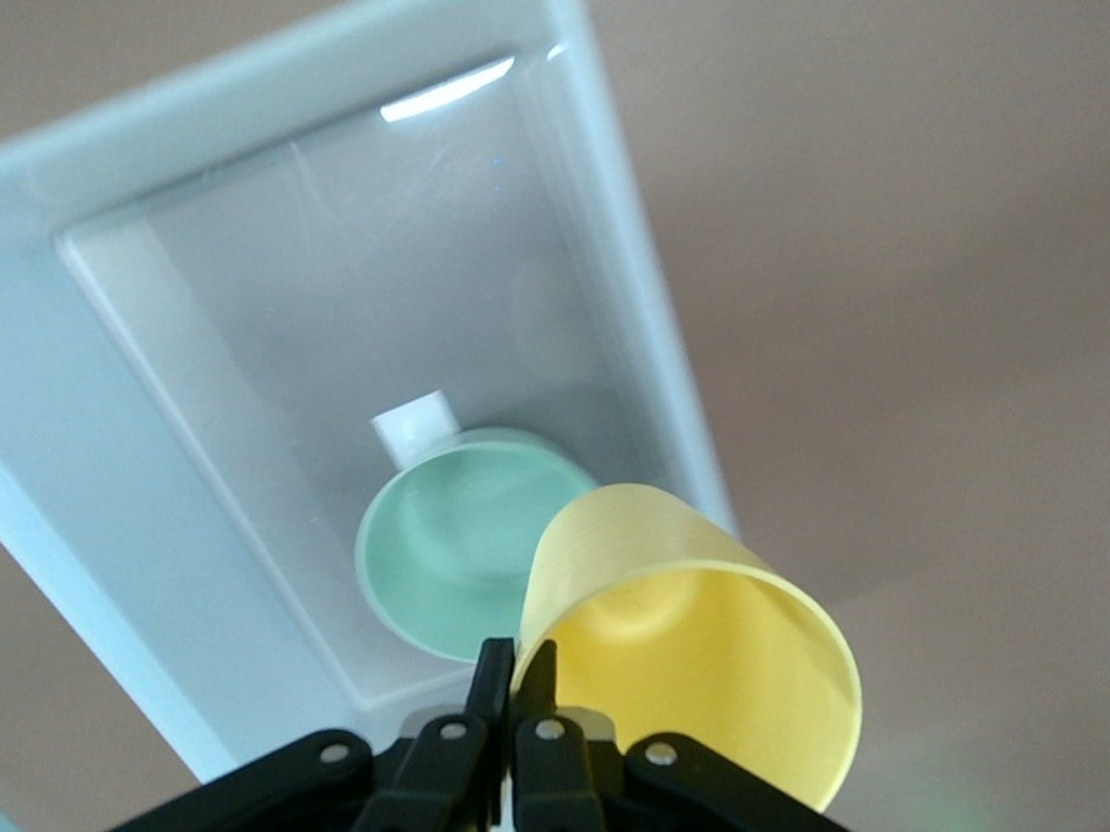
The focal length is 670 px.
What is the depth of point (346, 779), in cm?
10.5
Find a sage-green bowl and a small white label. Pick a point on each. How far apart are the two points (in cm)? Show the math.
Sage-green bowl: at (451, 539), depth ≈ 35.8 cm
Small white label: at (415, 422), depth ≈ 33.5 cm
Offset in the image plane ≈ 6.4 cm
Depth offset = 35.8 − 33.5 = 2.3 cm
Total distance = √(offset in the image plane² + depth offset²) = √(6.4² + 2.3²) = 6.8 cm
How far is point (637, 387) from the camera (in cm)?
33.4
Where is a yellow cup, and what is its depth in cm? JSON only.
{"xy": [694, 669], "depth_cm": 21.9}
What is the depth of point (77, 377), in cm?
31.4
